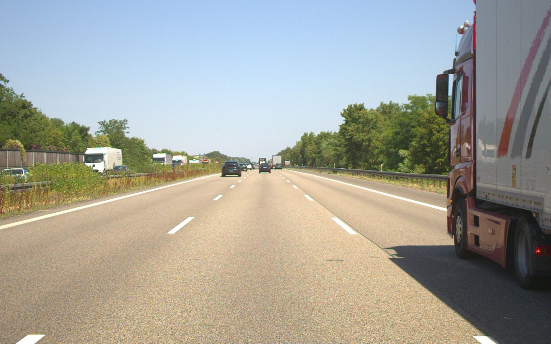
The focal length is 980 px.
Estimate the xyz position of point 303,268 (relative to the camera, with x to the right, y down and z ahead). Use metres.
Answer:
(0.40, 1.36, 13.38)

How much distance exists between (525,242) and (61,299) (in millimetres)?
5398

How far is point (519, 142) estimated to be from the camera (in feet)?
38.3

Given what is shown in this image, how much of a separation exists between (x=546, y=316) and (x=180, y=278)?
4.70 m

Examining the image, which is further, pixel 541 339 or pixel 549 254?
pixel 549 254

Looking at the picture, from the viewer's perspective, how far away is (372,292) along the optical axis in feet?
36.4

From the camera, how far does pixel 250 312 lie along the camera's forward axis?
945cm

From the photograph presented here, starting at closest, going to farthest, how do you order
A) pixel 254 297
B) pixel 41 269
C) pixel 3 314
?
pixel 3 314 < pixel 254 297 < pixel 41 269

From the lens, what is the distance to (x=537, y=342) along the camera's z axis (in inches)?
317

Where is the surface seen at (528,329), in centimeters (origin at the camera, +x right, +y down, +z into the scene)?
(226, 142, 872)

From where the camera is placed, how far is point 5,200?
26507 millimetres

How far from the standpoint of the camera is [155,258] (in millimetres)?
14586

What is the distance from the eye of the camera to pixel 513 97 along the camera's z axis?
11953 millimetres

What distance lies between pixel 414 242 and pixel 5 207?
13.2 meters

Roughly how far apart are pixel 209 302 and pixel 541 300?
354 cm

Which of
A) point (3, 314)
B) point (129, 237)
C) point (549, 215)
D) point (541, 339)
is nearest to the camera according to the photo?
point (541, 339)

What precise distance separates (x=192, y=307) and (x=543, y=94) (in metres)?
4.34

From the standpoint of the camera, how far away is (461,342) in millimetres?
8083

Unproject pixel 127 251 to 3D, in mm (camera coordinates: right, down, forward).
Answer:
(-2311, 1304, 15571)

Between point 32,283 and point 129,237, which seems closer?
point 32,283

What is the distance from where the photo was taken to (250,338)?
26.5 ft

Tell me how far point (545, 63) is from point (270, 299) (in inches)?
153
